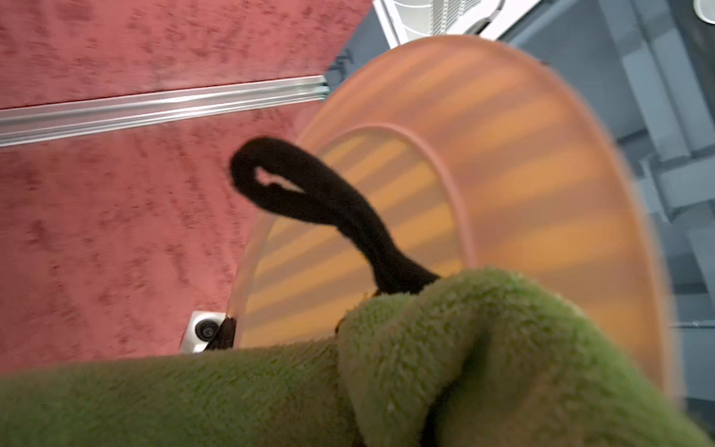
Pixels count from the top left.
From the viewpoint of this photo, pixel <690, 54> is 1287 millimetres away.
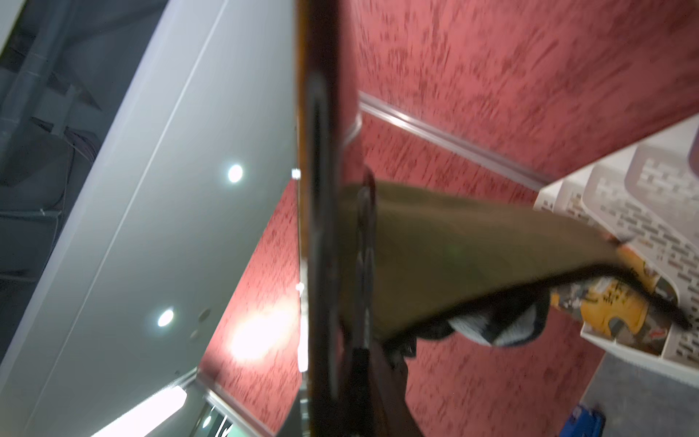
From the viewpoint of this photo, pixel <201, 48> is 1499 millimetres away.
